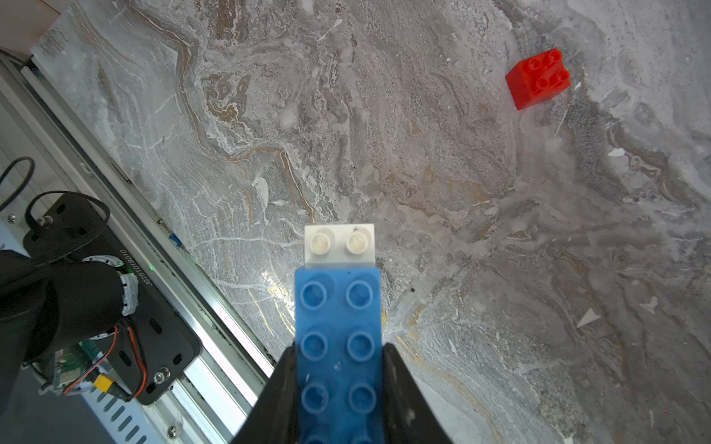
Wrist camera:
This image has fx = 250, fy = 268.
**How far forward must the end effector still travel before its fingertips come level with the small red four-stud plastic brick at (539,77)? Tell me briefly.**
Estimated 16.4 cm.

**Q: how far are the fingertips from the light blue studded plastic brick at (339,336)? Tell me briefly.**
Around 1.7 cm, I'd say.

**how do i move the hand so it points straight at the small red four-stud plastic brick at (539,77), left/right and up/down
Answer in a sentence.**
The move is 15.7 cm to the right and 9.4 cm up.

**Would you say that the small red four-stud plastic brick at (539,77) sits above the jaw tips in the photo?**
Yes.

